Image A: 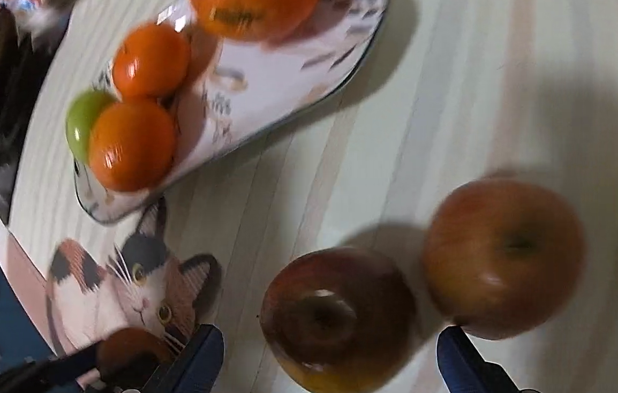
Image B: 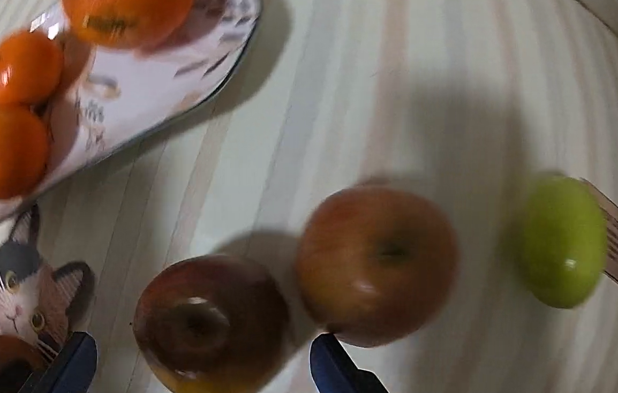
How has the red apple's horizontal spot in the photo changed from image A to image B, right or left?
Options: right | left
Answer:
left
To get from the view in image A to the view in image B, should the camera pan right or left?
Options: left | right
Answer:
right
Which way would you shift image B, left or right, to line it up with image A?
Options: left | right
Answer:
right
